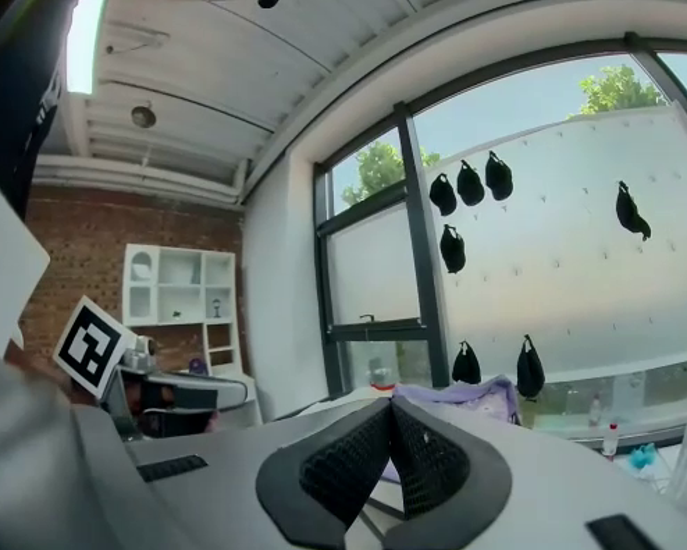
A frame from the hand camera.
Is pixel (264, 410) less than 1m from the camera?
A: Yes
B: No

B

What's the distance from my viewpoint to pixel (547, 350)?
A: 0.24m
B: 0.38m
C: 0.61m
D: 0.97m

C

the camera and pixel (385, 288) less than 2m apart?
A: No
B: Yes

B

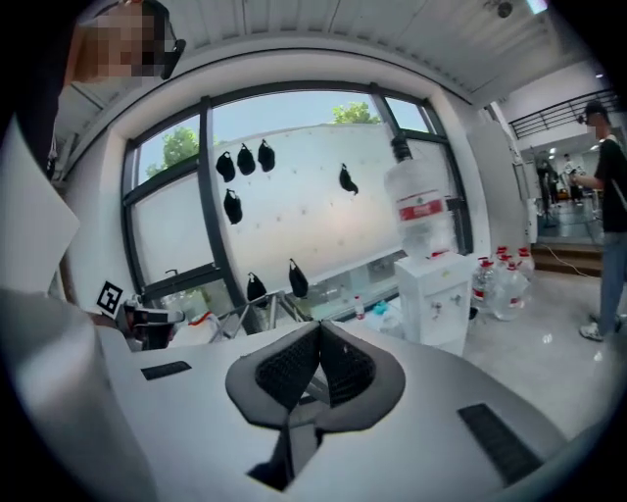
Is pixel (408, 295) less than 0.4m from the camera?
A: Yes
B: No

B

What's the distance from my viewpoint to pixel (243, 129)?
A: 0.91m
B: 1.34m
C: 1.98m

A

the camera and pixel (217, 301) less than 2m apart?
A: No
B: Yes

B

